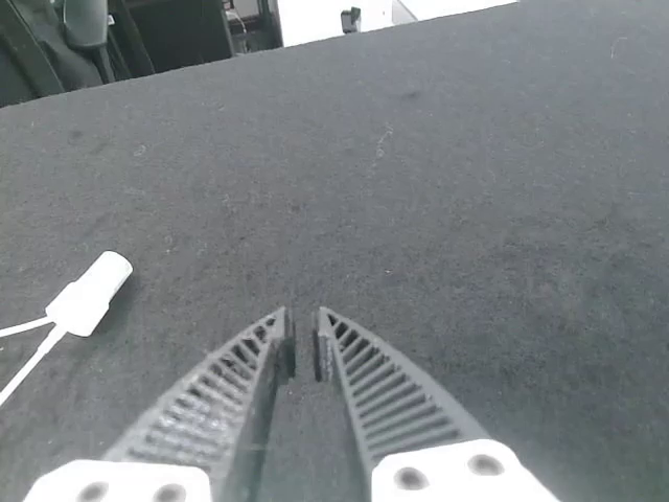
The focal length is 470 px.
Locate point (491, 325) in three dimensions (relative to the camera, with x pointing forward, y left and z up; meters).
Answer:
(0.212, -0.073, -0.036)

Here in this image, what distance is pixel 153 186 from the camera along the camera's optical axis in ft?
0.962

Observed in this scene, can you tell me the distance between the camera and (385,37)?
369 mm

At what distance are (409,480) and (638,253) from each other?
0.669 feet

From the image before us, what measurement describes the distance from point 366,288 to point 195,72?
240mm

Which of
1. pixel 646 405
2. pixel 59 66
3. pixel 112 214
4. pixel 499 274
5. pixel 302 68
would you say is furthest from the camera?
pixel 59 66

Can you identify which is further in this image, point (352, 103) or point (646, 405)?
point (352, 103)

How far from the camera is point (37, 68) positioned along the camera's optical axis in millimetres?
701

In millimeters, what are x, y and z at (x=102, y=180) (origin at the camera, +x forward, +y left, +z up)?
(302, 143, 41)

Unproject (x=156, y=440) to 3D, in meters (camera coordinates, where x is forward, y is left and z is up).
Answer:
(0.089, 0.032, -0.037)

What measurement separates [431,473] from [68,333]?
0.695 feet

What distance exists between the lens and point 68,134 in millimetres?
337

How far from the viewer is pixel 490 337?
0.209 metres

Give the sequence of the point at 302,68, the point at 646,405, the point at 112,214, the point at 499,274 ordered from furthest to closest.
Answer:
1. the point at 302,68
2. the point at 112,214
3. the point at 499,274
4. the point at 646,405

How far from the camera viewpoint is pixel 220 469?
0.271ft

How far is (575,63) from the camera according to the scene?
1.061 feet

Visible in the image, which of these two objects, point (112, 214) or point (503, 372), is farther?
point (112, 214)

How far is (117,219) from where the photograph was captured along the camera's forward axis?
279mm

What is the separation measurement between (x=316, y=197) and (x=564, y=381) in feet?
0.508

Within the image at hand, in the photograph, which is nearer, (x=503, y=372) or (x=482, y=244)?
(x=503, y=372)

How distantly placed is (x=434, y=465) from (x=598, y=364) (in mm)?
151

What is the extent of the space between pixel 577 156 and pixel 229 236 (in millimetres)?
202

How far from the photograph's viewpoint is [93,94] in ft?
1.202
